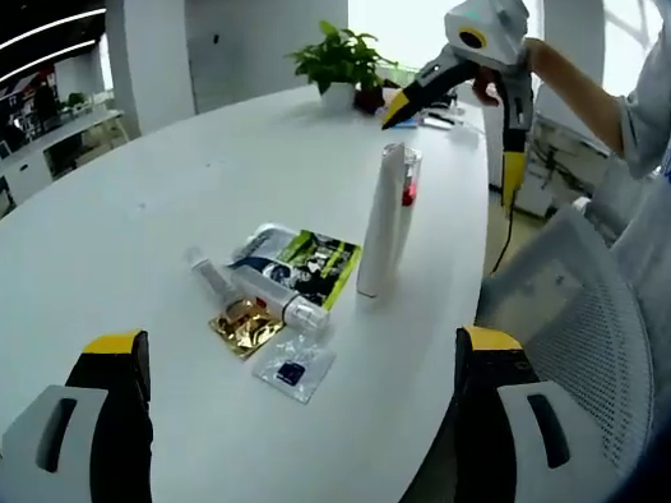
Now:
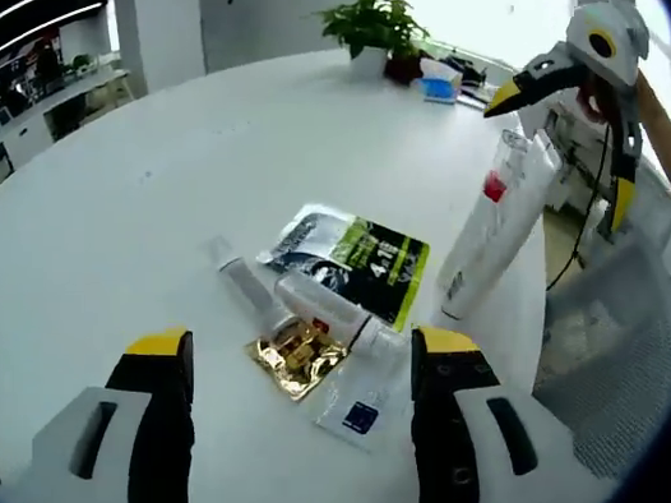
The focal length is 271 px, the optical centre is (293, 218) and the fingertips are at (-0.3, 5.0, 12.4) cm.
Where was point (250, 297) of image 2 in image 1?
[212, 284]
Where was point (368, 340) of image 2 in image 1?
[293, 311]
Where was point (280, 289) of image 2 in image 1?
[234, 279]
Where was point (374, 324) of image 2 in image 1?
[299, 300]
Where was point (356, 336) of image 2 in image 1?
[284, 308]
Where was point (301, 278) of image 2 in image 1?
[249, 271]
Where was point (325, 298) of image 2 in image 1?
[265, 284]
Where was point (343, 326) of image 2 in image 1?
[276, 302]
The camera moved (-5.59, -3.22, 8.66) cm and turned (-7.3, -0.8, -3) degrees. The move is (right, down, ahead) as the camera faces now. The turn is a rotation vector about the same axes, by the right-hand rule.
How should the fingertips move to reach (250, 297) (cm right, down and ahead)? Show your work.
Same point in image 1: (212, 284)
Lens distortion: small
With the camera's turn undone = (212, 284) rotated by (7.3, 0.8, 3) degrees = (215, 244)
Parallax in y = 244 - 297 = -53 px
Pixels from centre = 244 - 218 = 26 px
Depth = (focal length · move down - pixels from centre · move ahead) / parallax = (271 · (-3.22) - 26 · 8.66) / (-53) = (-872.62 - 225.16) / (-53) = -1097.78 / (-53) = 20.7 cm
Right of the camera ≈ -3.5 cm
Down from the camera ≈ 6.3 cm
Offset = (right, down, depth) - fingertips = (-3.5, 6.3, 20.7) - (-0.3, 5.0, 12.4) = (-3.2, 1.3, 8.3) cm
Is that point where the fingertips would close? no
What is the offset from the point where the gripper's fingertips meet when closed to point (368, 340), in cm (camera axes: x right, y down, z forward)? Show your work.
Same point in image 1: (293, 311)
Lens distortion: too large to triangulate
Depth ≈ 18.7 cm
Right of the camera ≈ 5.7 cm
Down from the camera ≈ 9.3 cm
Offset = (right, down, depth) - fingertips = (5.7, 9.3, 18.7) - (-0.3, 5.0, 12.4) = (6.0, 4.3, 6.3) cm
Is that point where the fingertips would close? no
